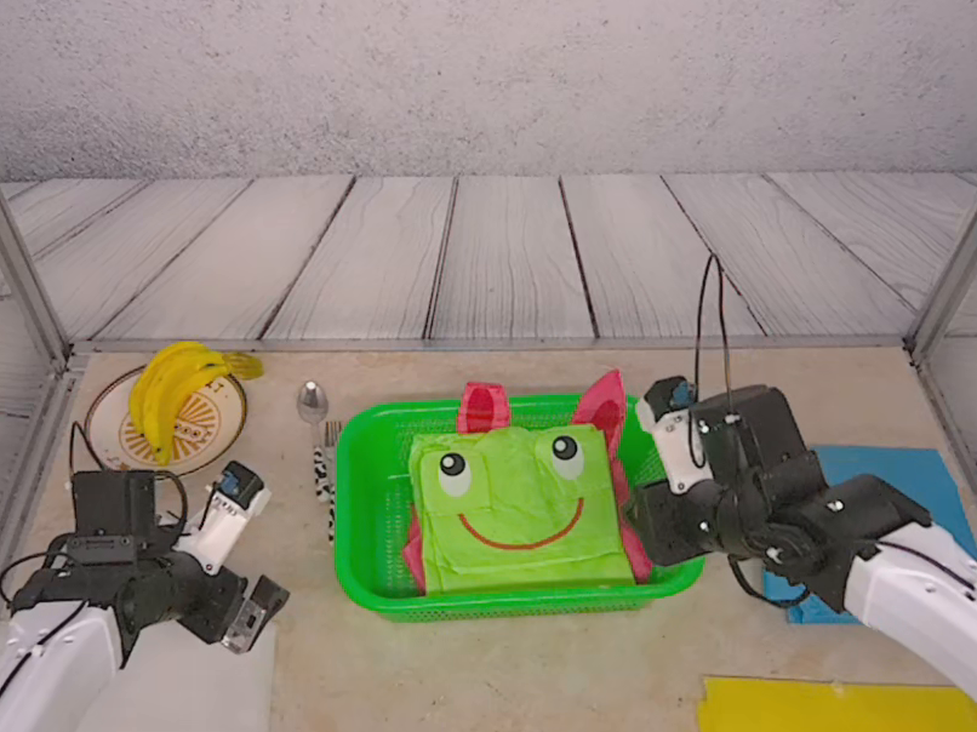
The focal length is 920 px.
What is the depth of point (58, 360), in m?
1.265
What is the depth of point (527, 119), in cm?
102.8
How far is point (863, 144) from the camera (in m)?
1.048
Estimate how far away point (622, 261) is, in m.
1.177
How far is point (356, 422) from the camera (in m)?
1.032
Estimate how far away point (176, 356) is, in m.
1.143
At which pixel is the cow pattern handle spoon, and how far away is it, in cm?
(314, 402), 115.9 cm
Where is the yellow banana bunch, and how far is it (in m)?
(175, 371), 1.123 m
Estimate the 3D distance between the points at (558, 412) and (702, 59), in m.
0.409
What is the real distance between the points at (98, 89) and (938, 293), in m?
1.055
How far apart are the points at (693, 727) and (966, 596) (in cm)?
43.3
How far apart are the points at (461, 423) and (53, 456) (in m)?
0.520
